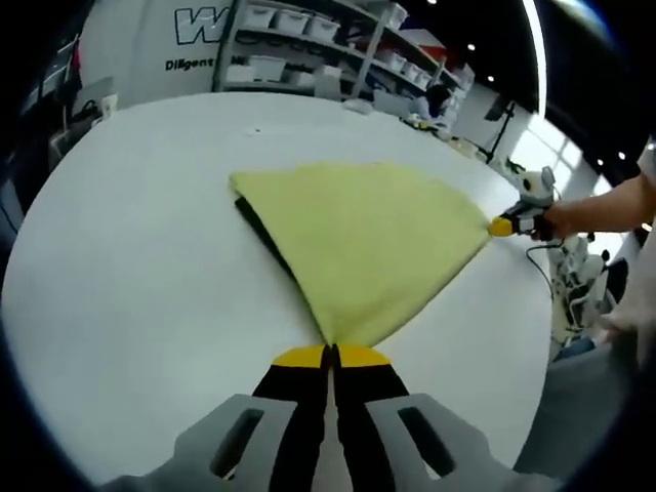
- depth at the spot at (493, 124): 329.2 cm.
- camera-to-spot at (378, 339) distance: 13.4 cm.
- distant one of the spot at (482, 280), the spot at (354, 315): The spot at (482, 280).
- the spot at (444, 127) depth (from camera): 116.8 cm.
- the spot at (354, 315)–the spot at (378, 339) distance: 2.4 cm.
